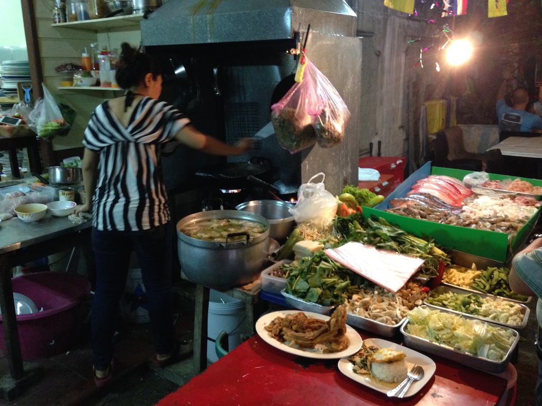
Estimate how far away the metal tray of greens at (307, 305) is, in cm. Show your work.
Edges: (281, 294), (332, 312)
True span ≈ 27.1 cm
Apparent span = √((332 − 281)² + (312 − 294)²) = 54 px
Focal length ≈ 430 px
Distance = focal length × true span ÷ apparent span = 430 × 27.1 ÷ 54 = 215.8 cm
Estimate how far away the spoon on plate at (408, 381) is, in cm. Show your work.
Edges: (421, 366), (391, 397)
True span ≈ 16.7 cm
Apparent span = √((421 − 391)² + (397 − 366)²) = 43 px
Distance = focal length × true span ÷ apparent span = 430 × 16.7 ÷ 43 = 167.0 cm
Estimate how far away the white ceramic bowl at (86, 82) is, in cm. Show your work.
Edges: (73, 82), (97, 81)
True span ≈ 26.1 cm
Apparent span = √((97 − 73)² + (82 − 81)²) = 24 px
Distance = focal length × true span ÷ apparent span = 430 × 26.1 ÷ 24 = 467.6 cm
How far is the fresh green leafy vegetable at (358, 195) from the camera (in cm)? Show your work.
Edges: (344, 186), (370, 200)
True span ≈ 24.9 cm
Apparent span = √((370 − 344)² + (200 − 186)²) = 30 px
Distance = focal length × true span ÷ apparent span = 430 × 24.9 ÷ 30 = 356.9 cm
